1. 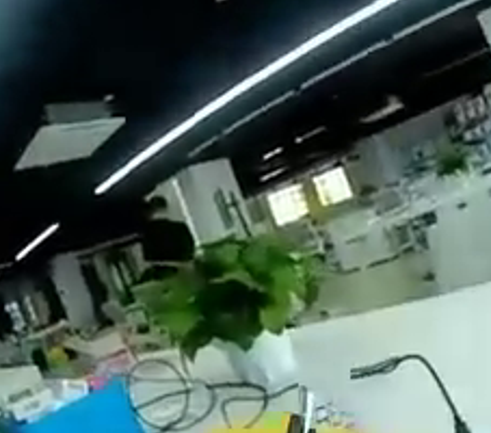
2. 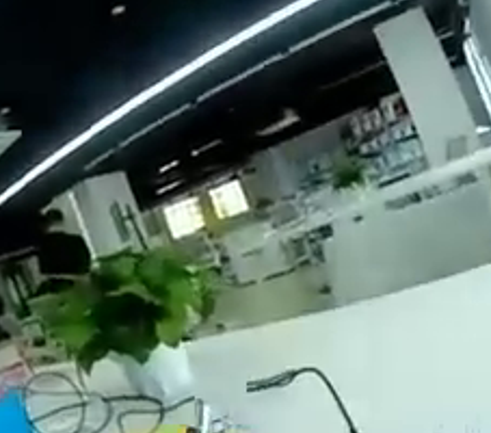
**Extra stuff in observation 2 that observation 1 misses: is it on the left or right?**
right

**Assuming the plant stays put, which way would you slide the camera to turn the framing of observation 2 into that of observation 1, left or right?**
left

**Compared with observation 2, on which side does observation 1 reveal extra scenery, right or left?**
left

